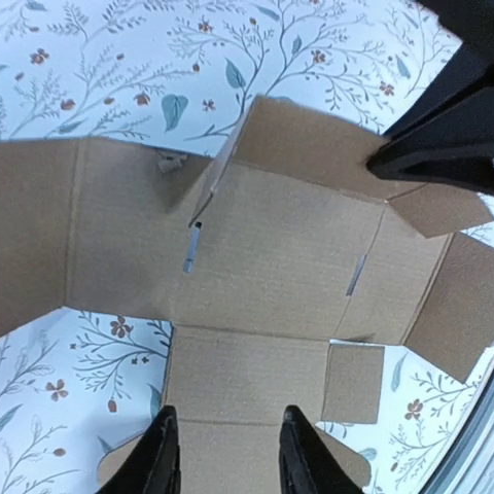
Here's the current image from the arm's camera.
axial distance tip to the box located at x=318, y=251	12 centimeters
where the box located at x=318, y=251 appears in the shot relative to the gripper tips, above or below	above
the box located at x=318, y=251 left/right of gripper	right
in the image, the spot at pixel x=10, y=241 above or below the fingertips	above
